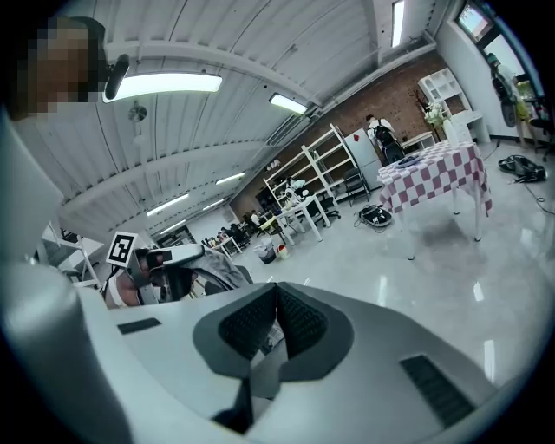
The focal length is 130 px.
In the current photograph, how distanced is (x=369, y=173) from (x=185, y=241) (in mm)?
6733

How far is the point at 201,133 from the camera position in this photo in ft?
7.133

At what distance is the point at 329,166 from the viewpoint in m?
3.923

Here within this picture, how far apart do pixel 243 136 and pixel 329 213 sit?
3066mm

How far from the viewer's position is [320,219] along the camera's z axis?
10.895ft

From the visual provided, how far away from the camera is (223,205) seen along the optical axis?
5574 mm

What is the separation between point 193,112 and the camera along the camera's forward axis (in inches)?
61.58

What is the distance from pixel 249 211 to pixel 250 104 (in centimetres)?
415.9

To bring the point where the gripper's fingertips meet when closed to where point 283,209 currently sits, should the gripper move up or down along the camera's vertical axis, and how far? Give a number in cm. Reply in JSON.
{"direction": "up", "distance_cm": 24.1}

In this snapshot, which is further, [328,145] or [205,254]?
[328,145]

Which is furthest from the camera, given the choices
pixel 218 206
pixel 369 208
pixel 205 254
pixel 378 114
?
pixel 218 206

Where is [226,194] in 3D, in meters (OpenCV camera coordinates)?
(-2.244, -1.052, 5.558)

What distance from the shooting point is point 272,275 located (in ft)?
7.484

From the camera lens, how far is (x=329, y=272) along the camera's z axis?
152.4cm

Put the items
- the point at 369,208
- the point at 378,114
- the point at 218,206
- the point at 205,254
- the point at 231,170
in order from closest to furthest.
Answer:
the point at 205,254 < the point at 369,208 < the point at 378,114 < the point at 231,170 < the point at 218,206

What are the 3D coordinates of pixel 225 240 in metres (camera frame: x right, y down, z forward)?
(-1.971, 0.851, 4.798)

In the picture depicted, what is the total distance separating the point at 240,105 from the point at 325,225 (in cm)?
310.9

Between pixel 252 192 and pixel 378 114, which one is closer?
pixel 378 114

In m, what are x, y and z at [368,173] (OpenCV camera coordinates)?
(2.366, -1.164, 2.940)

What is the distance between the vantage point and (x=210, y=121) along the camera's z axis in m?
2.002

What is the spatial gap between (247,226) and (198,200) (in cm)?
240.7

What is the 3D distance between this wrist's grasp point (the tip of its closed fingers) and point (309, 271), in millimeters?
1890

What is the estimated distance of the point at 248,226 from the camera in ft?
19.275

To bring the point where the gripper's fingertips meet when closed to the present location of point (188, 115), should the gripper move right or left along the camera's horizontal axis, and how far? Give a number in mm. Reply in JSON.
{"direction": "left", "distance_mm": 1437}

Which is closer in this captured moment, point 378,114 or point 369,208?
point 369,208

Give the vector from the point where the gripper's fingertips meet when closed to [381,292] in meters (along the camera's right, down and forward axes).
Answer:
(0.902, 0.589, 0.764)

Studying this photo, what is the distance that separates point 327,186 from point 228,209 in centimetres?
415.8
